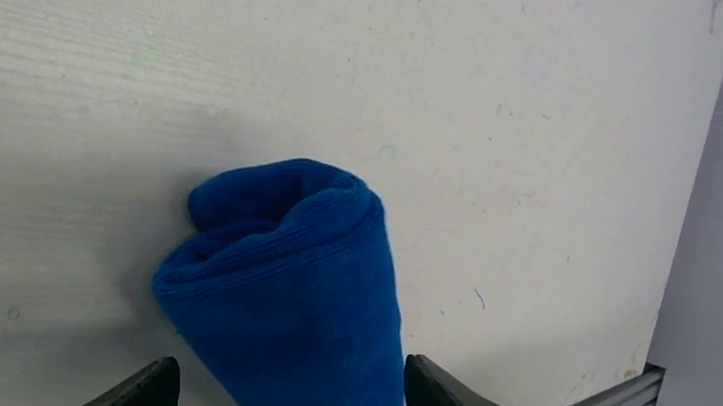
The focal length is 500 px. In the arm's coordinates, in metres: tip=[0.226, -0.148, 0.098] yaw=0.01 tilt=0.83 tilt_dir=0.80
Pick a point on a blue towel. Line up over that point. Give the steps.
Blue towel: pixel (279, 294)
Spot straight below the gripper: (242, 328)
Offset right in the picture ~ 0.008 m
Offset up in the picture ~ 0.013 m
Picture right, in the arm's axes = (cos(yaw), sin(yaw)) = (cos(0.01), sin(0.01)) = (1.000, 0.010)
Picture up, in the arm's axes = (-sin(yaw), cos(yaw)) = (-0.010, 1.000)
Move = offset right * picture right + offset up * picture up = 0.008 * (1.000, 0.010) + 0.013 * (-0.010, 1.000) = (0.008, 0.013) m
Target = tip + move = (0.226, -0.148) + (0.008, 0.013) = (0.234, -0.135) m
Distance to move = sqrt(0.008**2 + 0.013**2) = 0.015 m
Lined up before moving (within 0.02 m)? 0.015 < 0.02, so yes
